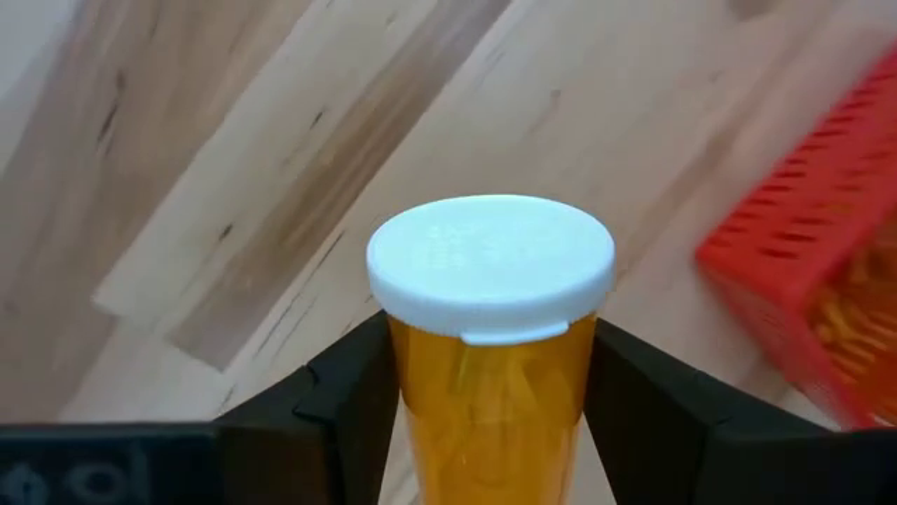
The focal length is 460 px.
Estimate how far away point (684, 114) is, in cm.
16.5
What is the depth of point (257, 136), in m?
0.133
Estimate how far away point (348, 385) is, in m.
0.069
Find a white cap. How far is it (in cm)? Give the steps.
Location: (491, 264)
Edges: (369, 270), (611, 270)
Size in the image = 611 - 369 = 242 px
Physical size ~ 4.2 cm
Distance from the camera = focal length * physical size / size in the image = 460 * 4.2 / 242 = 8.0 cm
